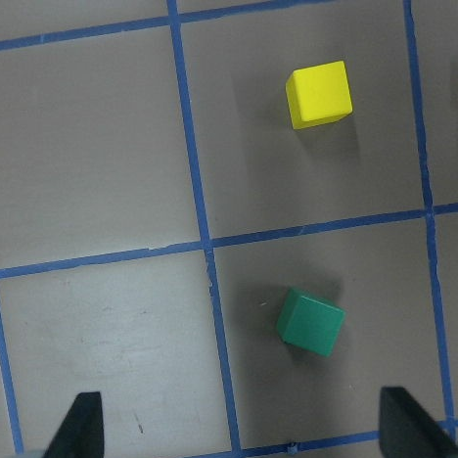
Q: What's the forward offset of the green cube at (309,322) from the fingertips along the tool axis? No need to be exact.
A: roughly 0.28 metres
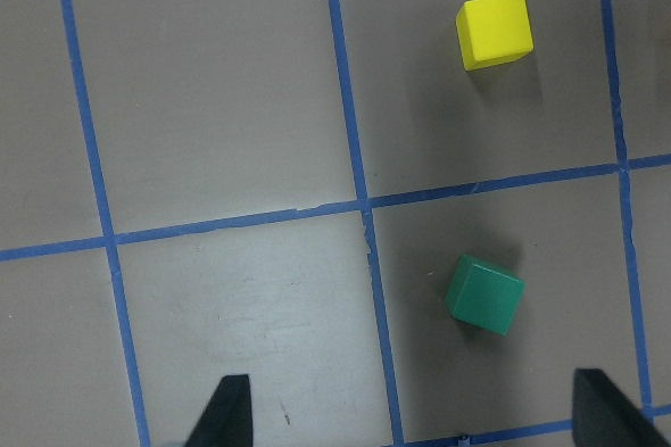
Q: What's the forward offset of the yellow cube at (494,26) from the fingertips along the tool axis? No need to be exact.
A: roughly 0.29 metres
